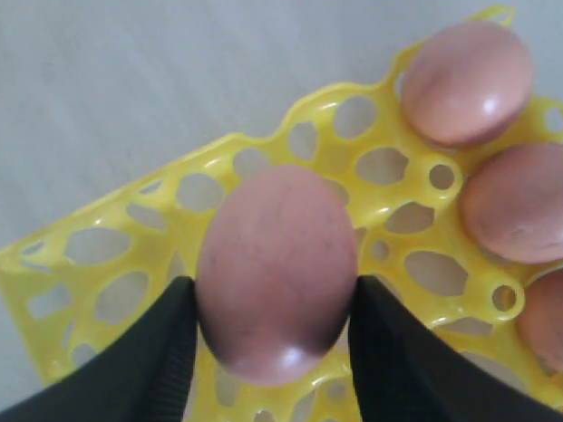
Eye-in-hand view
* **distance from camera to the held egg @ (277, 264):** 0.102 meters
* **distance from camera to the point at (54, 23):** 0.213 meters
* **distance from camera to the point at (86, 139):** 0.213 meters
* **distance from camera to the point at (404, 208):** 0.201 meters
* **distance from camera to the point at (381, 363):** 0.092 meters
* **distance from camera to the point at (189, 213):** 0.212 meters
